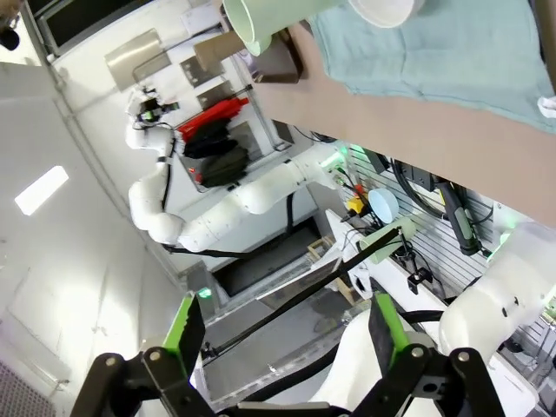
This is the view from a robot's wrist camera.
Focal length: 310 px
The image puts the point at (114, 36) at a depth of 325.3 centimeters.
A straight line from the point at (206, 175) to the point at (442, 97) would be 417.3 centimeters long.
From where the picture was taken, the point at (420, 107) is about 39.0 centimeters away.
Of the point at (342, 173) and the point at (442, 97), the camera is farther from the point at (342, 173).
